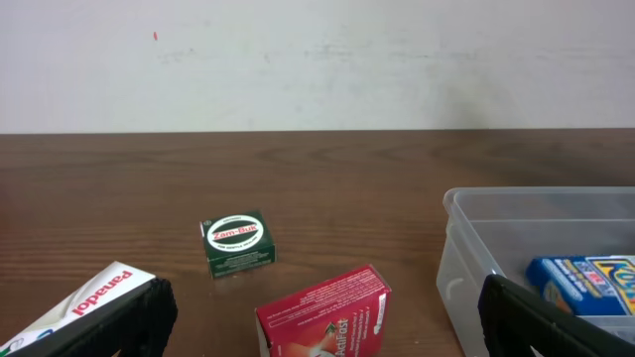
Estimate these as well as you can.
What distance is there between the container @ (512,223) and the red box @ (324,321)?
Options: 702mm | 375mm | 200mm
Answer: 200mm
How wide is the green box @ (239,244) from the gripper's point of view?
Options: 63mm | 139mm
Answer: 63mm
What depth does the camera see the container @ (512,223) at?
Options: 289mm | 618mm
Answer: 289mm
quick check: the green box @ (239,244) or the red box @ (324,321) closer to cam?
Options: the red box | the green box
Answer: the red box
